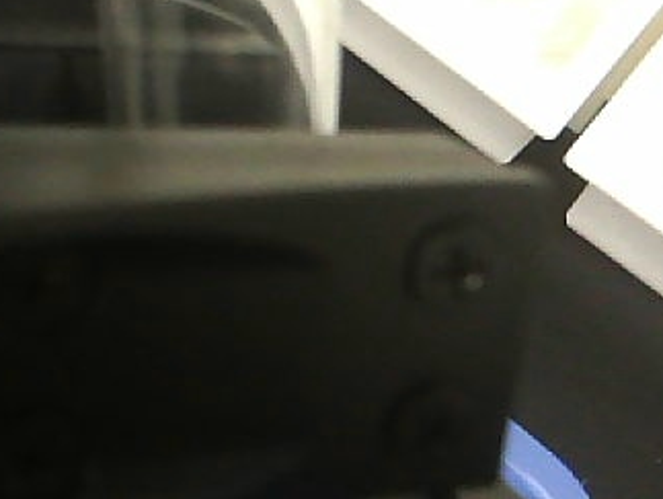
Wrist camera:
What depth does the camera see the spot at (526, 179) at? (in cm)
approx. 7.0cm
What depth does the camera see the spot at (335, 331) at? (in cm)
approx. 6.6cm
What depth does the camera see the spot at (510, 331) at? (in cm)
approx. 7.2cm
